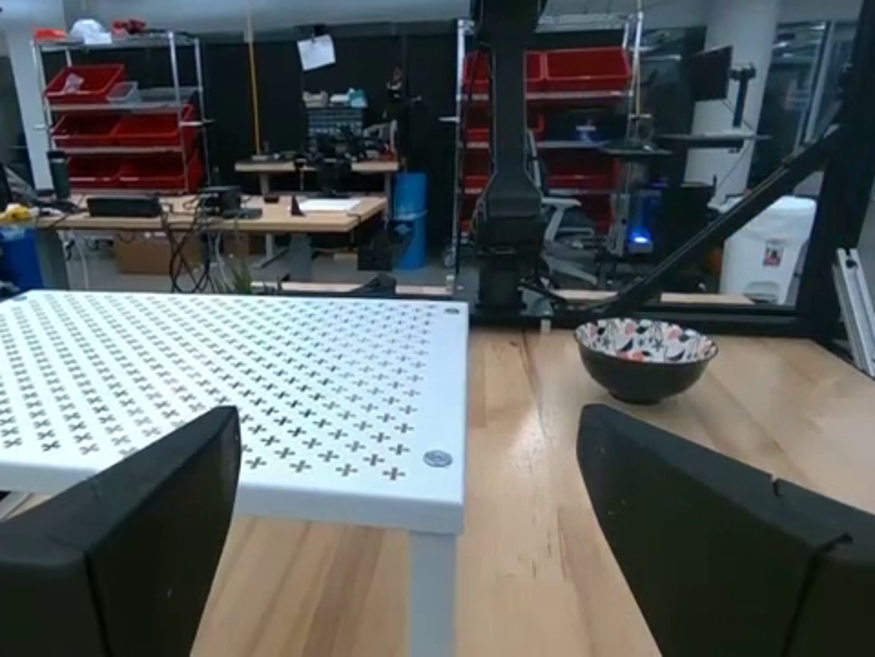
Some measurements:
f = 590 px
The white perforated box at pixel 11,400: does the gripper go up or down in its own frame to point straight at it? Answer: down
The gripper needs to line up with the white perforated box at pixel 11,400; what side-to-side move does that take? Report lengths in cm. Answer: 16.4 cm left
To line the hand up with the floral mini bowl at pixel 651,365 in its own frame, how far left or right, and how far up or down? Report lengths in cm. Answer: 23.1 cm right; 13.7 cm down
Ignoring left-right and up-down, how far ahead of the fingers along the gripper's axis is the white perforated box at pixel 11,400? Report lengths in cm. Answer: 13.3 cm
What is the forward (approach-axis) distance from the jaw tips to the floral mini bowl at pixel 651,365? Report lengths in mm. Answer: 358 mm
